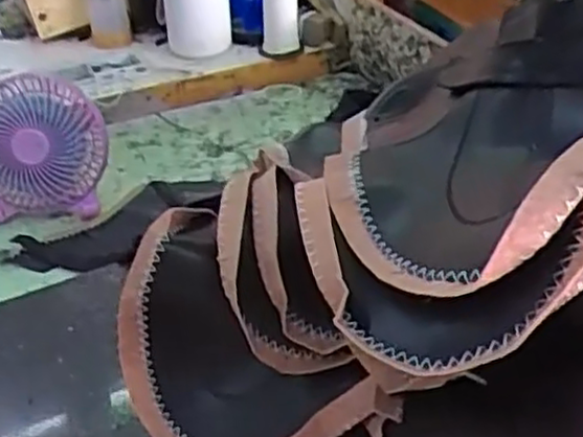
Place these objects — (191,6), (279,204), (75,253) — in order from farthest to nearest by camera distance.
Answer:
(191,6) > (75,253) > (279,204)

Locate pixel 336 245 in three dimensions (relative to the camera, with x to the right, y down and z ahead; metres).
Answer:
(0.021, 0.012, 0.348)

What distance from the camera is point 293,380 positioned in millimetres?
412

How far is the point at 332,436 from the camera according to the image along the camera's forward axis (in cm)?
39.1

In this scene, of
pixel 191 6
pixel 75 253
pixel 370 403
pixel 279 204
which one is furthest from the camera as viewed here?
pixel 191 6

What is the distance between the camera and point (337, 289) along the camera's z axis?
33.7cm

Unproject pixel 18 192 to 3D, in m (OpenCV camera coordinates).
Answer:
(-0.249, -0.023, 0.691)

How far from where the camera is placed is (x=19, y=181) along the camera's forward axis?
682 millimetres

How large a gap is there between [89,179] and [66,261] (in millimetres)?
91

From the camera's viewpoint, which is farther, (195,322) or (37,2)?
(37,2)

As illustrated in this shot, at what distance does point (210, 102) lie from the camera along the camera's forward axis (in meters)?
0.851

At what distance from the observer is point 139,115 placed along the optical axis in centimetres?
84.0

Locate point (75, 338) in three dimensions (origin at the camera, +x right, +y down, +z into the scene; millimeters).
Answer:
(-158, 88, 555)

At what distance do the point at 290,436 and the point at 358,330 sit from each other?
96 mm

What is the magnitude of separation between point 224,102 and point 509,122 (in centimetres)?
50.3

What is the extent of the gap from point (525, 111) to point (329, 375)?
17.0cm

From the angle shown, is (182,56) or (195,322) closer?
(195,322)

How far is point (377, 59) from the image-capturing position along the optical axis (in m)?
0.929

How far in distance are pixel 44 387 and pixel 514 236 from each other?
37.8 centimetres

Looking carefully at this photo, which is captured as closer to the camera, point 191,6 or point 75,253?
point 75,253

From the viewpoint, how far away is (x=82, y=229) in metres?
0.693

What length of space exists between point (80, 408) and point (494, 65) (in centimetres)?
35.0

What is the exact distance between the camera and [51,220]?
707 millimetres
